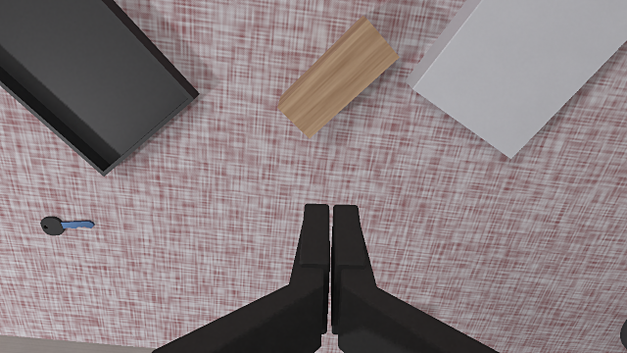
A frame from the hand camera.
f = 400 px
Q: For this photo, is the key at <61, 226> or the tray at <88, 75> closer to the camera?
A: The tray is in front.
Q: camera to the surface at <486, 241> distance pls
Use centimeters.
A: 38.2 centimeters from the camera.
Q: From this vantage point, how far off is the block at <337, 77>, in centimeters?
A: Looks like 28.2 centimeters.
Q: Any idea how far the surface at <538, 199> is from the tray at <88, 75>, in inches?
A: Straight line: 15.5 inches.
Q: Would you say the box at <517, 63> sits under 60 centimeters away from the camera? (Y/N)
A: Y
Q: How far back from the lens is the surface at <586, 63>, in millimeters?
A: Estimated at 280 millimeters.
